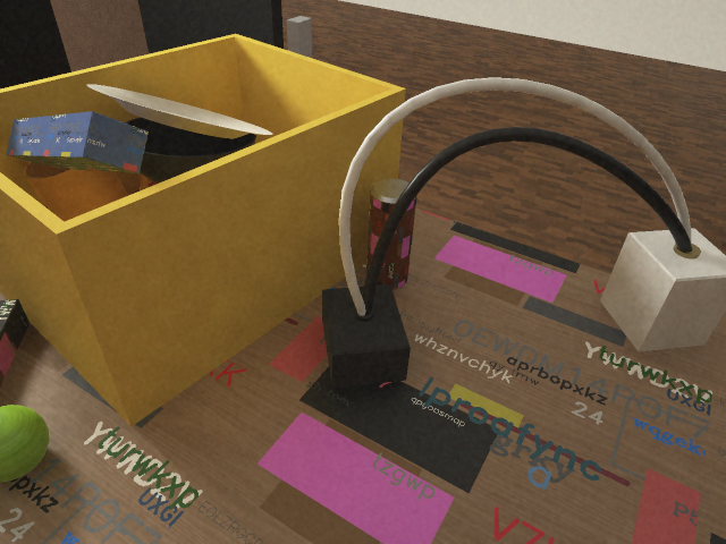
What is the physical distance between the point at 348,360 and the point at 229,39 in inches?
19.42

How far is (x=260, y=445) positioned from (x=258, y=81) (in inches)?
19.94

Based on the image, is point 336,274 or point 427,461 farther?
point 336,274

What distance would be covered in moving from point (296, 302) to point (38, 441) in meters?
0.285

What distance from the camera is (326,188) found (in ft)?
1.892

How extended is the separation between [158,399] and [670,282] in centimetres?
52.2

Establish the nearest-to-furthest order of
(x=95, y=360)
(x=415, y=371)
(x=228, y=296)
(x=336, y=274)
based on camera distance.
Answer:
(x=95, y=360) < (x=228, y=296) < (x=415, y=371) < (x=336, y=274)

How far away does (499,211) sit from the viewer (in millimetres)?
2365

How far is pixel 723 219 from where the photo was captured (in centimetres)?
238.2

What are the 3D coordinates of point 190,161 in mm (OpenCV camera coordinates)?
(-185, -118, 573)

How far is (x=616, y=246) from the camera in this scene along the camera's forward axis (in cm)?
218.6

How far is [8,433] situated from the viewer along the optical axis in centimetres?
43.2

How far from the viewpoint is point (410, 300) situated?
0.658 m

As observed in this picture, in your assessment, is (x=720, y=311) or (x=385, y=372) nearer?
(x=385, y=372)

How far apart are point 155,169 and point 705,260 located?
1.947 feet

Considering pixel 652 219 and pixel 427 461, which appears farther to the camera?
pixel 652 219

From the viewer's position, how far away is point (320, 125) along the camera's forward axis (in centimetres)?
52.6

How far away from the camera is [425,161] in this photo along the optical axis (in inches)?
106.84

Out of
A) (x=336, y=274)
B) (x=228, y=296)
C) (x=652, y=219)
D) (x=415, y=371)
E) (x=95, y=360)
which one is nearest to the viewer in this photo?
(x=95, y=360)

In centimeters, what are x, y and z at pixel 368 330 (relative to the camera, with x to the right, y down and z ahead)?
(0.5, 5.9, 54.2)

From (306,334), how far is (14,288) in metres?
0.314

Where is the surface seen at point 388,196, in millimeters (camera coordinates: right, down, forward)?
(28, -83, 589)

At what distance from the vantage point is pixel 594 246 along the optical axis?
218.0 cm
